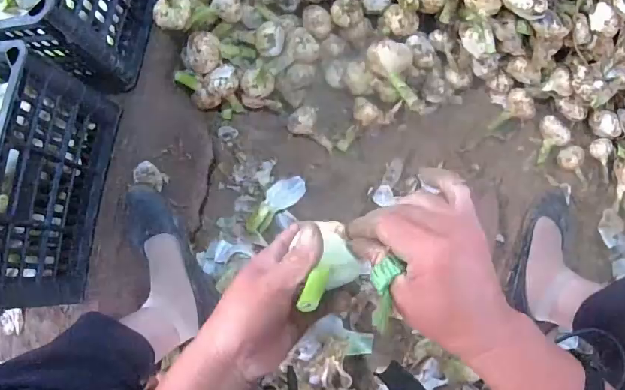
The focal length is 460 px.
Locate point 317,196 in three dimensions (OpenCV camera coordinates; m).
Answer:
(0.007, 0.002, 0.715)

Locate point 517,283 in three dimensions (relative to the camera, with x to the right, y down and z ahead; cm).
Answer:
(29.5, 11.9, 60.7)

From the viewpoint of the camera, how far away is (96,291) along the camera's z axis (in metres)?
0.578

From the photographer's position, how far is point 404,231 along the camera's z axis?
10.75 inches

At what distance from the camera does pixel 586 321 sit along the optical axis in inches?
19.11

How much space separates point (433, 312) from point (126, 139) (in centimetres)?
50.4

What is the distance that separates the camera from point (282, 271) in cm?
29.6

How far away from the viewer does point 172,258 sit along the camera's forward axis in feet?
1.955

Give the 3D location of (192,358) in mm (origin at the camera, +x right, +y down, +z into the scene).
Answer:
(-78, 106, 280)

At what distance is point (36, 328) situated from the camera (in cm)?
57.2

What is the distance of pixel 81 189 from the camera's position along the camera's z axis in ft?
1.854

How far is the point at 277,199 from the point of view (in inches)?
26.68

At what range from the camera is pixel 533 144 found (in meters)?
0.701
